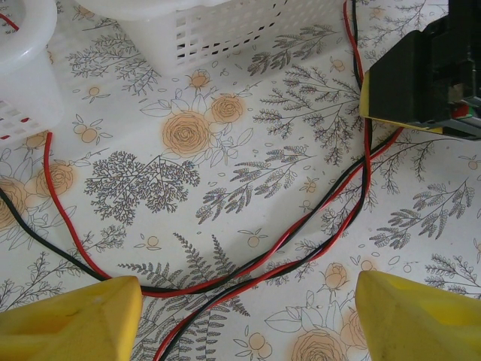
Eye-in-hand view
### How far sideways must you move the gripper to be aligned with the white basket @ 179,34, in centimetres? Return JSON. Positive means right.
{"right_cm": -4.5}

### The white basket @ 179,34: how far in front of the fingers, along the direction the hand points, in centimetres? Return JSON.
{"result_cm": 14.8}

